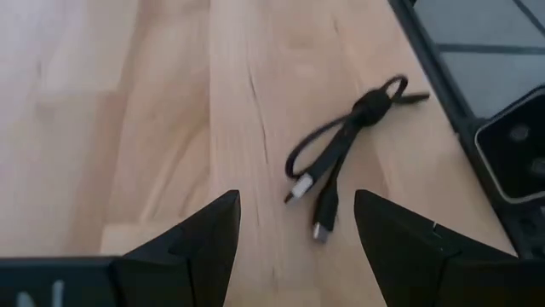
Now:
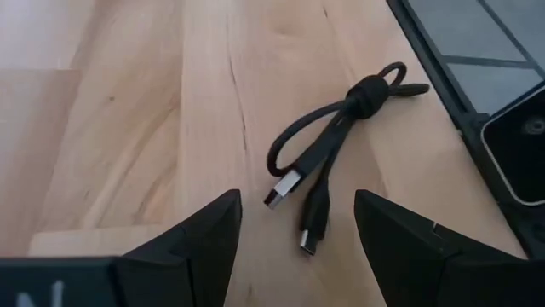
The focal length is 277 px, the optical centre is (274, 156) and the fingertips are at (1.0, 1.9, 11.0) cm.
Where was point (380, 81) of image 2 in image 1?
[382, 95]
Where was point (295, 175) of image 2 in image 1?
[308, 180]
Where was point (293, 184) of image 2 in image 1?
[307, 186]
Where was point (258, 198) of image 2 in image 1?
[278, 197]
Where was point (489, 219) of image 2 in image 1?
[481, 215]
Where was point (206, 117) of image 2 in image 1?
[232, 128]
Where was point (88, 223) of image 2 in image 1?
[144, 217]
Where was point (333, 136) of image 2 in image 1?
[340, 145]
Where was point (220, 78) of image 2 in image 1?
[242, 92]
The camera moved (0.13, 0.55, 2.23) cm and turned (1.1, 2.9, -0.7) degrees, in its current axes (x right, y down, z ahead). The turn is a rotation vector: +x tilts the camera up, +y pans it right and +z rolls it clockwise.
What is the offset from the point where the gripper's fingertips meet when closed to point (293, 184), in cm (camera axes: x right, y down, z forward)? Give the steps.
Match in image 1: (307, 186)
Lens distortion: small
Without the rotation = (307, 186) rotated by (-1.1, -2.9, 0.7) degrees = (293, 192)
Parallax in y = 192 - 184 = 8 px, too small to triangulate
Depth ≈ 10.8 cm
Right of the camera = (x - centre x) · depth / focal length = (293 - 274) · 10.8 / 277 = 0.7 cm
Down from the camera = (y - centre y) · depth / focal length = (184 - 156) · 10.8 / 277 = 1.1 cm
Offset = (right, down, depth) - fingertips = (0.7, 1.1, 10.8) - (1.0, 1.9, 11.0) = (-0.3, -0.8, -0.2) cm
Would closing now pinch that exact spot? yes
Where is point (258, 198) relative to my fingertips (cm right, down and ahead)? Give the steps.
Match in image 1: (278, 197)
Lens distortion: small
Without the rotation = (278, 197) rotated by (-1.1, -2.9, 0.7) degrees = (263, 202)
Parallax in x = 263 - 258 = 5 px, too small to triangulate
Depth ≈ 11.6 cm
Right of the camera = (x - centre x) · depth / focal length = (258 - 274) · 11.6 / 277 = -0.7 cm
Down from the camera = (y - centre y) · depth / focal length = (198 - 156) · 11.6 / 277 = 1.8 cm
Offset = (right, down, depth) - fingertips = (-0.7, 1.8, 11.6) - (1.0, 1.9, 11.0) = (-1.7, -0.1, 0.6) cm
Would closing now pinch that exact spot? maybe
